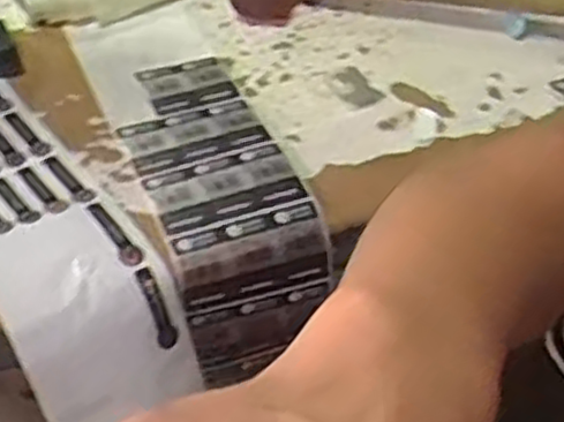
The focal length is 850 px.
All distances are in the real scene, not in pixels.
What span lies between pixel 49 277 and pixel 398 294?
31.1cm

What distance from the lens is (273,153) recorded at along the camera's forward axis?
571 millimetres

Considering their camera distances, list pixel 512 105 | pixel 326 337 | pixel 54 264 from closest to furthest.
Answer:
pixel 326 337, pixel 54 264, pixel 512 105

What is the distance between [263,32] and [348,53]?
0.069 m

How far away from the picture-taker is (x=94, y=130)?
590 mm

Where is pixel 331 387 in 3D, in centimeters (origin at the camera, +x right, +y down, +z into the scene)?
(1.1, 4.0, 19.3)

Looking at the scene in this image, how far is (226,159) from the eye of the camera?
0.568 metres

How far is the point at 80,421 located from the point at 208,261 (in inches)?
4.76

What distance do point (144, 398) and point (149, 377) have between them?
13mm

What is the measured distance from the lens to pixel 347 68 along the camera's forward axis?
2.190ft

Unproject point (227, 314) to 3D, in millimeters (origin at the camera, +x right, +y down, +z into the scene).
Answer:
(-35, 66, 546)

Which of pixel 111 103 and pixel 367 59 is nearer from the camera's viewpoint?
pixel 111 103

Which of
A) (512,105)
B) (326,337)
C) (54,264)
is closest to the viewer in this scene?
(326,337)

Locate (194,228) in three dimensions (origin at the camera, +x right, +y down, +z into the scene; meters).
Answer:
(-0.054, 0.011, 0.528)

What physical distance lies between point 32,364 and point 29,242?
7.4 cm

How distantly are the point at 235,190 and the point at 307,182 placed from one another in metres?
0.049

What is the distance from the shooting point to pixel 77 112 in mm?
603

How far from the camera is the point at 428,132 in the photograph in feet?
2.015

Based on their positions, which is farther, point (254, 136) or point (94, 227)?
point (254, 136)

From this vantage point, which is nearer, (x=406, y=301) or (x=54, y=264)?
(x=406, y=301)

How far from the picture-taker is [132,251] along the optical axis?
0.512 meters

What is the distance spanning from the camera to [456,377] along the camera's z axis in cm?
21.6

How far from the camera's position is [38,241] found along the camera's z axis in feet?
1.654
